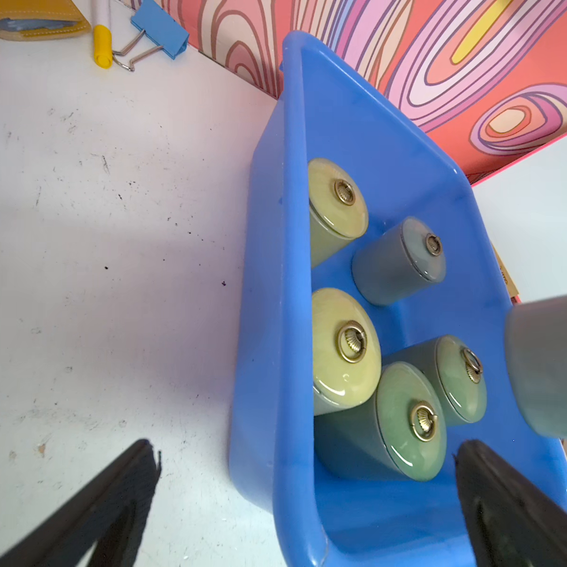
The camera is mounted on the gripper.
**From the point of view of a person staring straight into this camera, is the yellow wallet toward their right or left?
A) right
B) left**
A

**Which way should the yellow wallet slide to reach the farther side edge of the photo, right or left?
A) left
B) right**
B

